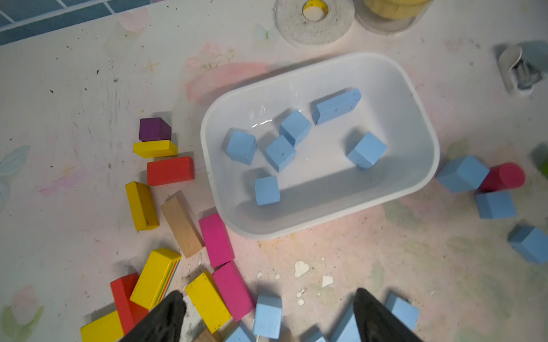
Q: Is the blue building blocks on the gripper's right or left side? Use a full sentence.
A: In the photo, the blue building blocks is found to the right of the gripper.
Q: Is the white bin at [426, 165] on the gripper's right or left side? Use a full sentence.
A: In the photo, the white bin is found to the right of the gripper.
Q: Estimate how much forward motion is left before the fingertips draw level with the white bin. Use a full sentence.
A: The remaining forward travel before the fingers are even with the white bin is 125mm.
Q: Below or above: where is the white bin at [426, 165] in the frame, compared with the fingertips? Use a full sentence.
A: In the frame, the white bin at [426, 165] is above the fingertips.
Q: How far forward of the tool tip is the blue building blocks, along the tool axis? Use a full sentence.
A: Moving straight along its axis, the tool tip reaches the level of the blue building blocks after 147mm.
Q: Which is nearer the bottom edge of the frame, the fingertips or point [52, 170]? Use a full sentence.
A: The fingertips are nearer the bottom of the frame than point [52, 170].
